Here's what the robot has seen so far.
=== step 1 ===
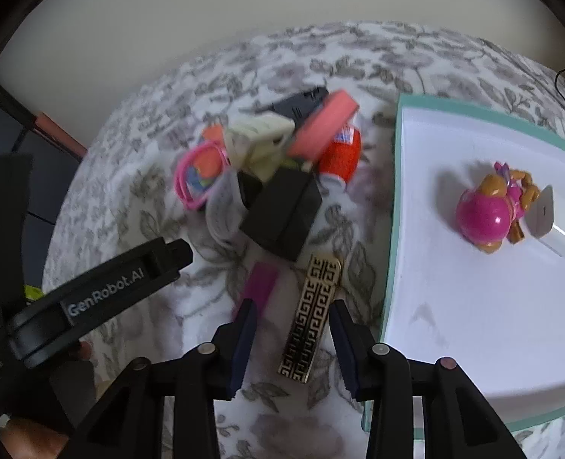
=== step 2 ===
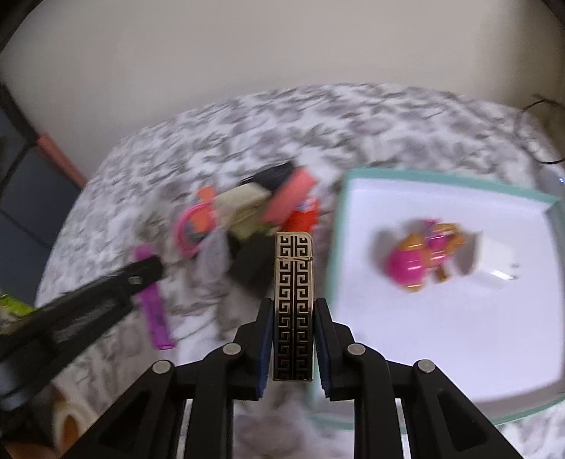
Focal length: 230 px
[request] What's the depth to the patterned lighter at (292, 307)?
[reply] around 113 millimeters
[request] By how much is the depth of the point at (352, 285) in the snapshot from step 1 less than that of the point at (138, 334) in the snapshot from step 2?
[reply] 92 millimeters
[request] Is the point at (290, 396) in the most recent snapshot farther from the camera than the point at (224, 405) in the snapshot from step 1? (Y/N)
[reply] Y
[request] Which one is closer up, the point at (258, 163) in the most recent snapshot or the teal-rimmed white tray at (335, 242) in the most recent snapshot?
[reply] the teal-rimmed white tray at (335, 242) in the most recent snapshot
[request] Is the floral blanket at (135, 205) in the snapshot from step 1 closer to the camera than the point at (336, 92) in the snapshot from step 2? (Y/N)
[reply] Y
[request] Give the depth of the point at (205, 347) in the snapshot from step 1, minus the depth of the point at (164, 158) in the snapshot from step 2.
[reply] -365 millimeters
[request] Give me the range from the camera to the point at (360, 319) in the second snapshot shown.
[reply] around 178 millimeters
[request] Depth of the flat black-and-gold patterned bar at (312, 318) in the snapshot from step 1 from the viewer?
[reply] around 138 millimeters
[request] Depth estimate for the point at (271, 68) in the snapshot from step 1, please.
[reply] around 273 millimeters
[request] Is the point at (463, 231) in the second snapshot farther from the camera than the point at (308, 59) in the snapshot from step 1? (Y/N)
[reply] N
